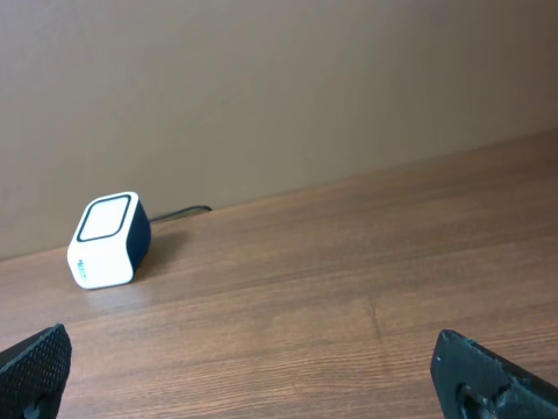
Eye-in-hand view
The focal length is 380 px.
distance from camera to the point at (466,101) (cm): 58
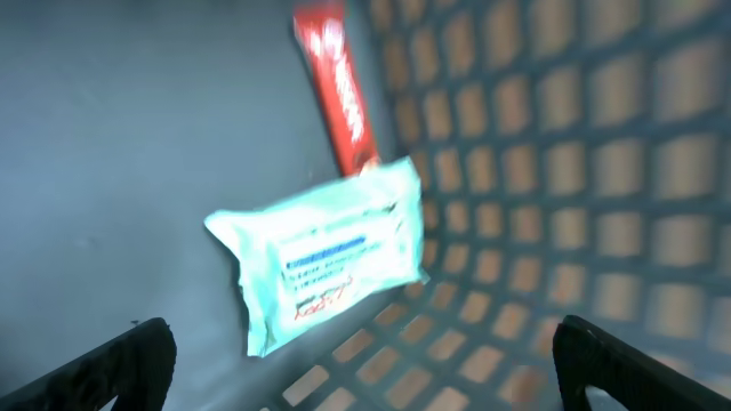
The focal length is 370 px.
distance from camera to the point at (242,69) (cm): 20
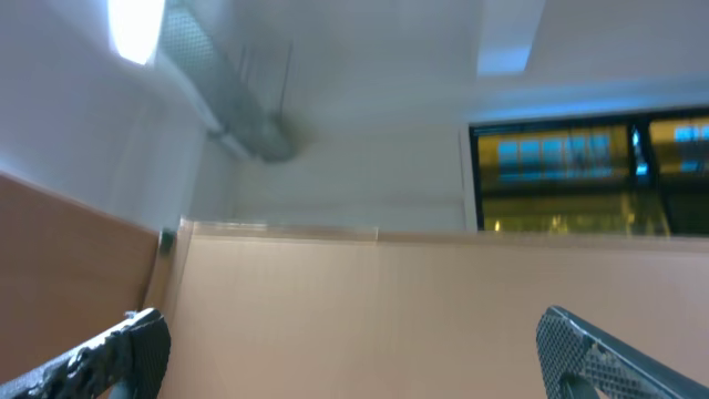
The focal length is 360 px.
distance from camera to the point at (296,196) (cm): 280
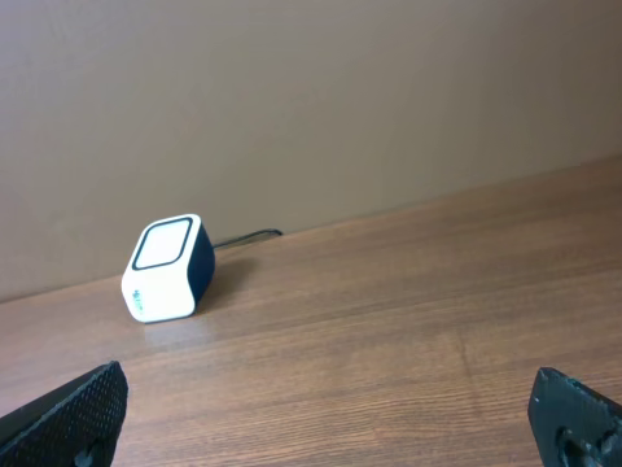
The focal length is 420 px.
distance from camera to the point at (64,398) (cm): 8
